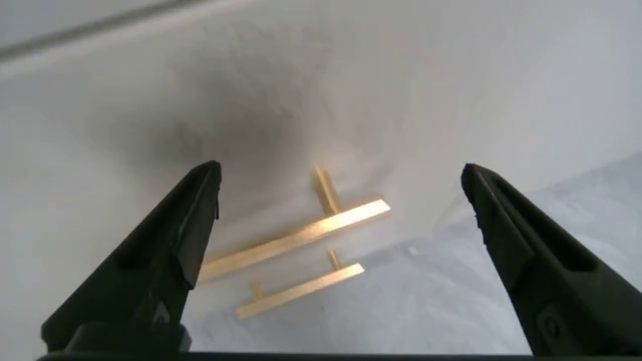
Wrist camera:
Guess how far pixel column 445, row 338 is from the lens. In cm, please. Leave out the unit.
53.4
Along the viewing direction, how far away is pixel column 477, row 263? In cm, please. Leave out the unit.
57.7
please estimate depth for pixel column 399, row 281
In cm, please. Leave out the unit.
58.0
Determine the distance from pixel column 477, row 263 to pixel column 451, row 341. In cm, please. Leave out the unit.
14.0
